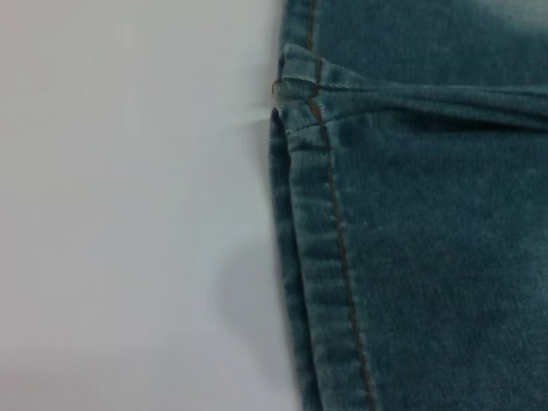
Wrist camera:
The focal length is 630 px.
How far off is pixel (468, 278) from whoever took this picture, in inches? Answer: 7.3
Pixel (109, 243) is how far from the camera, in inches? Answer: 8.1
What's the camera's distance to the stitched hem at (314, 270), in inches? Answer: 7.5
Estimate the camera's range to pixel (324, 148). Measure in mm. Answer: 209
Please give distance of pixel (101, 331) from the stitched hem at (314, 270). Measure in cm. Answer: 6.7
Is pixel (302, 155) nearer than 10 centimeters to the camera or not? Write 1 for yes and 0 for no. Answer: 0
